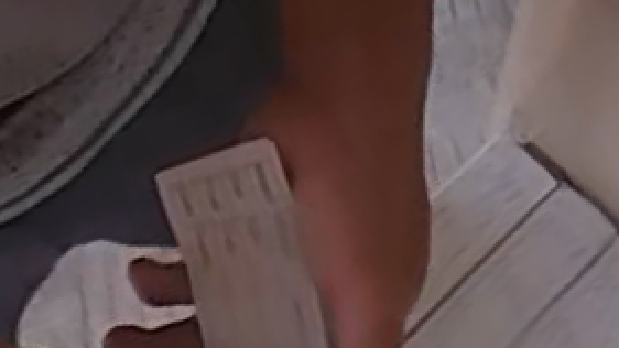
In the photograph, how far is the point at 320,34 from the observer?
1.575 feet

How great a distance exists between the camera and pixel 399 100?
1.573 ft

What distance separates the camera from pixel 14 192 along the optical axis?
1.822 feet

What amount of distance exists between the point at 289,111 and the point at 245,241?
0.05 m

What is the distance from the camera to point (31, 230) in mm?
649

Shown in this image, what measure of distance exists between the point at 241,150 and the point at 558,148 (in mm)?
539

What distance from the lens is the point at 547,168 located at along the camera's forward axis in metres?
0.99

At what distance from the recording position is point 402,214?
18.54 inches

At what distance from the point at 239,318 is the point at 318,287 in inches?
1.30

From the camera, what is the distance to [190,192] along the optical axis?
0.49 meters

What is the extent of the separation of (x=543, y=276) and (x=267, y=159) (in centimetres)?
51.1

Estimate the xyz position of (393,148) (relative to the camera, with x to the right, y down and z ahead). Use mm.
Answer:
(30, -9, 475)

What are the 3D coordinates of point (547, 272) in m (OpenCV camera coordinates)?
(0.173, 0.071, 0.956)

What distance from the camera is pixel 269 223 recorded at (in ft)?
1.60

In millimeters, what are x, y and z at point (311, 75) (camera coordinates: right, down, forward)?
(1, -35, 479)

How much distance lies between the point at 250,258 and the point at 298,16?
3.56 inches

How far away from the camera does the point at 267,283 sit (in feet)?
1.62
